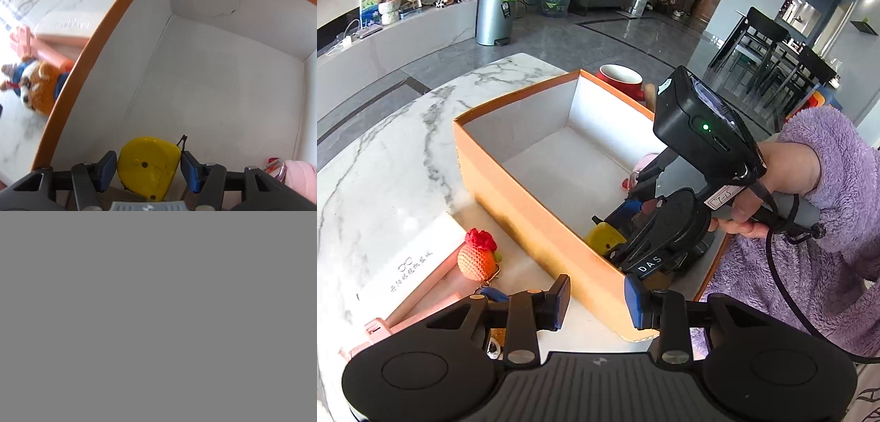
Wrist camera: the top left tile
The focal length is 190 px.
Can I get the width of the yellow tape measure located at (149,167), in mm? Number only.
40
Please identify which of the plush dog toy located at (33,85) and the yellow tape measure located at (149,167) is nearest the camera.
yellow tape measure
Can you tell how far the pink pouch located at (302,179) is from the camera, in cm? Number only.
10.9
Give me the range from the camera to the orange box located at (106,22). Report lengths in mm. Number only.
129
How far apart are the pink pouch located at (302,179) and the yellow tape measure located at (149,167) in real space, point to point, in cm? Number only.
12.4
